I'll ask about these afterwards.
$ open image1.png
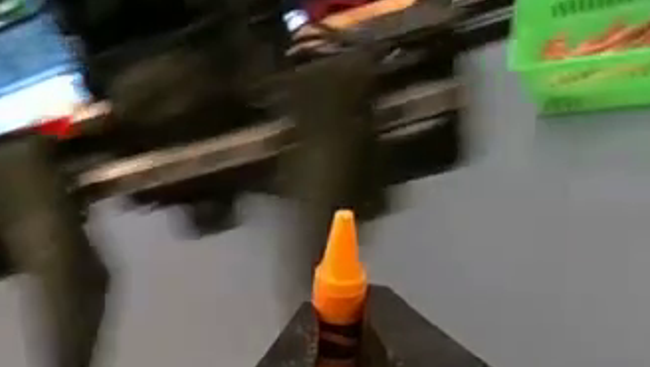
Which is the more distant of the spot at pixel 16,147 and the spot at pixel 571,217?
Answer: The spot at pixel 571,217
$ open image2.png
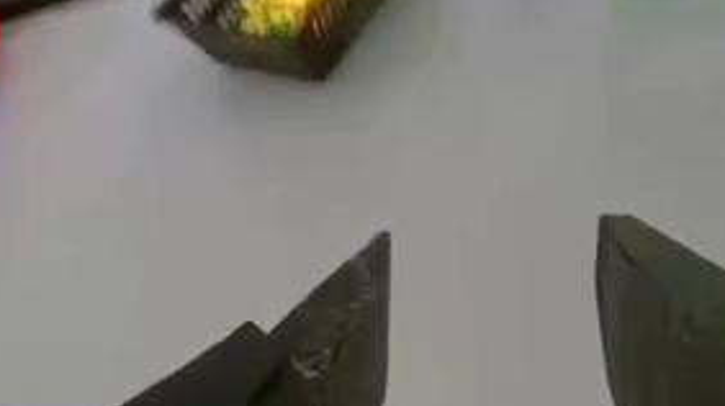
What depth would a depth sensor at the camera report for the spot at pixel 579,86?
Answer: 40.9 centimetres
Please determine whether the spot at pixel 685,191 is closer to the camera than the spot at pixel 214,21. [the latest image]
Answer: Yes
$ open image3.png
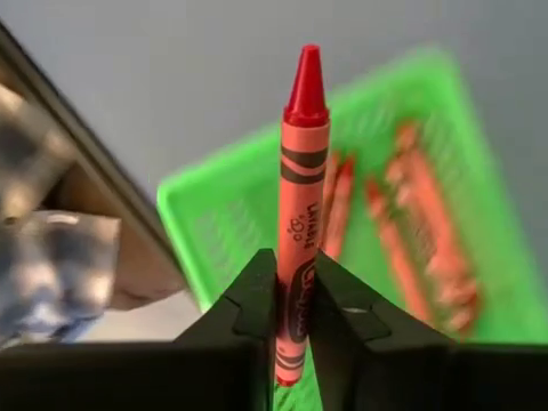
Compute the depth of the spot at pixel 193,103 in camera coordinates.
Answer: 19.8 centimetres
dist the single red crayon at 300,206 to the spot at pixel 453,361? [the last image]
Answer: 4.0 centimetres
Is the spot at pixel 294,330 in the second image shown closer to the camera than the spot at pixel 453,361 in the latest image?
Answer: No
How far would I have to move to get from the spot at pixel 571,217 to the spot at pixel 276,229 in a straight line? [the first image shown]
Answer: 21.3 centimetres
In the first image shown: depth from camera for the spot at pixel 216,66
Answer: 20.1 centimetres
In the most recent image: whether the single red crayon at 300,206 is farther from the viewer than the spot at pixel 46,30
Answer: No
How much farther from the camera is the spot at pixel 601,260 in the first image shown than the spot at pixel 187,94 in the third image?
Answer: 19.2 centimetres
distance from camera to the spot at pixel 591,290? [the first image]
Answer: 37.6 centimetres
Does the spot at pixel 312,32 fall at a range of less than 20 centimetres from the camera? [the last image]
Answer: Yes
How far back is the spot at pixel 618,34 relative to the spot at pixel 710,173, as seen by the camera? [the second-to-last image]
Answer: 6.5 centimetres
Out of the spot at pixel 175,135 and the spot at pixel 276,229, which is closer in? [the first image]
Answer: The spot at pixel 175,135
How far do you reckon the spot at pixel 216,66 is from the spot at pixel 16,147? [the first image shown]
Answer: 6.6 centimetres
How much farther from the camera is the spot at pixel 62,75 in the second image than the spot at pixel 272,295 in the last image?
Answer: 50.8 centimetres
